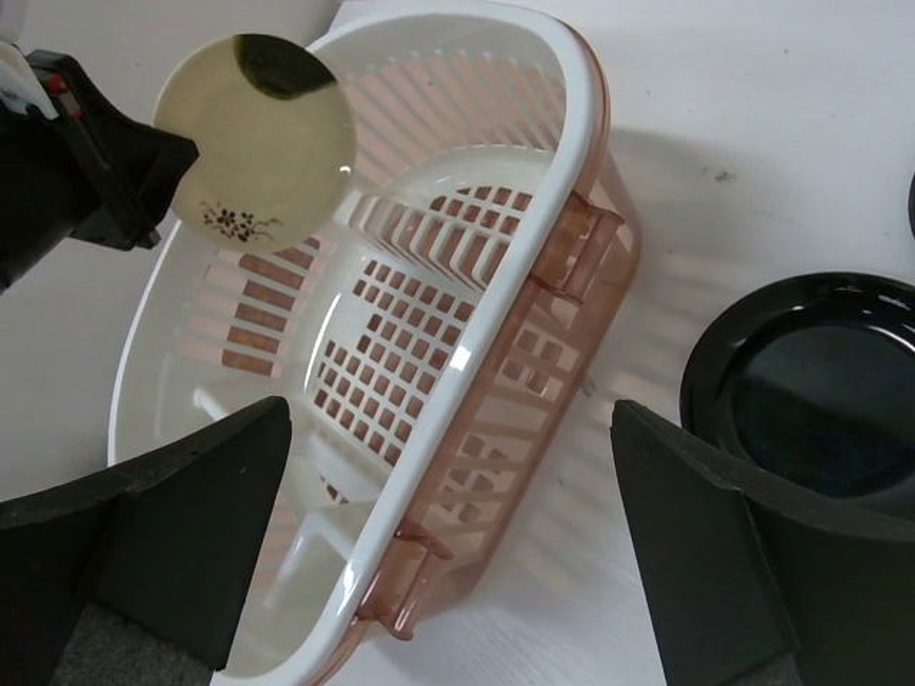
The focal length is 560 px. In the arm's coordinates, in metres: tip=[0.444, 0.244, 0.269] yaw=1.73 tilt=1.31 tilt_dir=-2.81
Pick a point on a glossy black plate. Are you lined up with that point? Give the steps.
Glossy black plate: pixel (815, 415)
Spot straight below the gripper: (685, 499)
Offset right in the image ≈ 0.078 m
Offset up in the image ≈ 0.039 m
Image right, in the arm's axes = (cos(yaw), sin(yaw)) = (cos(1.73), sin(1.73)) = (-0.159, 0.987)
Image up, in the arm's axes = (-sin(yaw), cos(yaw)) = (-0.987, -0.159)
Move = offset right · image right + offset up · image up = 0.078 · (-0.159, 0.987) + 0.039 · (-0.987, -0.159) = (-0.051, 0.071) m
New position = tip + move = (0.444, 0.244) + (-0.051, 0.071) = (0.393, 0.315) m
Length of the move = √((-0.051)² + 0.071²) = 0.087 m
Lined up (within 0.02 m)? 0.087 ≥ 0.02, so no
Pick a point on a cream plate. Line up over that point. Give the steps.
Cream plate: pixel (255, 140)
Spot straight below the gripper: (685, 499)
Offset right in the image ≈ -0.216 m
Offset up in the image ≈ 0.240 m
Image right, in the arm's axes = (cos(yaw), sin(yaw)) = (cos(1.73), sin(1.73)) = (-0.159, 0.987)
Image up, in the arm's axes = (-sin(yaw), cos(yaw)) = (-0.987, -0.159)
Move = offset right · image right + offset up · image up = -0.216 · (-0.159, 0.987) + 0.240 · (-0.987, -0.159) = (-0.203, -0.251) m
New position = tip + move = (0.444, 0.244) + (-0.203, -0.251) = (0.241, -0.007) m
Length of the move = √((-0.203)² + (-0.251)²) = 0.323 m
Lined up before moving (within 0.02 m)? 0.323 ≥ 0.02, so no
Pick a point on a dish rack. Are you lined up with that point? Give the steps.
Dish rack: pixel (572, 86)
Spot straight below the gripper: (685, 499)
Offset right in the image ≈ 0.016 m, after correcting for the viewing angle (in raw pixels, the point is left of the landing spot)
Offset up in the image ≈ 0.170 m
Image right, in the arm's axes = (cos(yaw), sin(yaw)) = (cos(1.73), sin(1.73)) = (-0.159, 0.987)
Image up, in the arm's axes = (-sin(yaw), cos(yaw)) = (-0.987, -0.159)
Move = offset right · image right + offset up · image up = 0.016 · (-0.159, 0.987) + 0.170 · (-0.987, -0.159) = (-0.170, -0.011) m
New position = tip + move = (0.444, 0.244) + (-0.170, -0.011) = (0.274, 0.233) m
Length of the move = √((-0.170)² + (-0.011)²) = 0.170 m
Lined up (within 0.02 m)? 0.170 ≥ 0.02, so no
